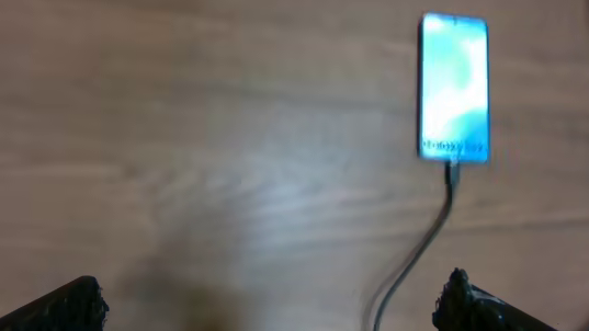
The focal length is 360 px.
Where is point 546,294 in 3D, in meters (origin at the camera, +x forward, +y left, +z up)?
(0.381, -0.264, -0.135)

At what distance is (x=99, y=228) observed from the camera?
0.327 meters

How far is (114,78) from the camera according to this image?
35.2cm

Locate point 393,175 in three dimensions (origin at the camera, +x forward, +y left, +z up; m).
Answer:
(0.377, -0.103, -0.011)

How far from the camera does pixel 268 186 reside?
0.356 m

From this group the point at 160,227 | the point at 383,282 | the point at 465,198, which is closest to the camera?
the point at 160,227

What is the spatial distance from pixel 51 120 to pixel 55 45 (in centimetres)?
7.8

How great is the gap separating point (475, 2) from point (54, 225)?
1.679 ft

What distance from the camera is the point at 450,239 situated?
37.5cm

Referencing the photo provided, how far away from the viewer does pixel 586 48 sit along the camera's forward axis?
43.6 cm

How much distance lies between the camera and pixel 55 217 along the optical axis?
0.323 m

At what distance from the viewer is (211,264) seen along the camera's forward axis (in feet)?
1.105

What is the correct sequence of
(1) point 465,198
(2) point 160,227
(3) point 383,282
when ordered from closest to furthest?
1. (2) point 160,227
2. (3) point 383,282
3. (1) point 465,198

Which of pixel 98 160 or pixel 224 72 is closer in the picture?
pixel 98 160

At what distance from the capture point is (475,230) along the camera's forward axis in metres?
0.380

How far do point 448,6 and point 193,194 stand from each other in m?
0.355

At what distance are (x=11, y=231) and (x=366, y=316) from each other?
1.141 ft

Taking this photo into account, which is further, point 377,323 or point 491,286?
point 491,286

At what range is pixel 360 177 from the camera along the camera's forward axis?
372 mm

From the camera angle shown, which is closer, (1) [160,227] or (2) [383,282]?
(1) [160,227]

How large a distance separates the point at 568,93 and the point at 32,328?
524mm

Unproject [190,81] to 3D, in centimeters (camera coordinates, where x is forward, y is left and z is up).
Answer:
(36.2, 10.7, 8.6)

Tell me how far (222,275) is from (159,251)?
0.064 metres
